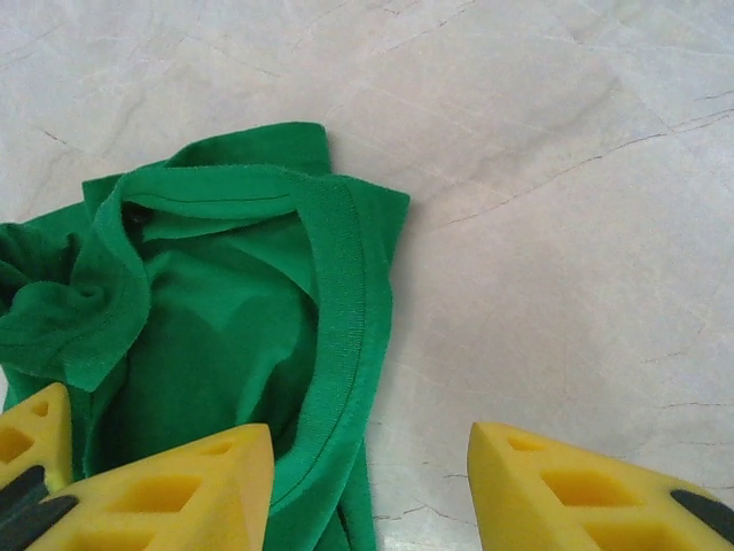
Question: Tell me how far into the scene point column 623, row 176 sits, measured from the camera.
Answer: Approximately 15.3cm.

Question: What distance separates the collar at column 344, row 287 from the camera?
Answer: It's 14.9cm away.

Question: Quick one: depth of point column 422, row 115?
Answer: About 17.7cm from the camera.

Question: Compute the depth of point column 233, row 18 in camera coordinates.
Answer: Its depth is about 20.9cm.

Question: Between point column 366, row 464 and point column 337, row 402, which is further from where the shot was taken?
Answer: Point column 366, row 464 is more distant.

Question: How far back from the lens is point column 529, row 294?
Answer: I'd say 16.3cm.

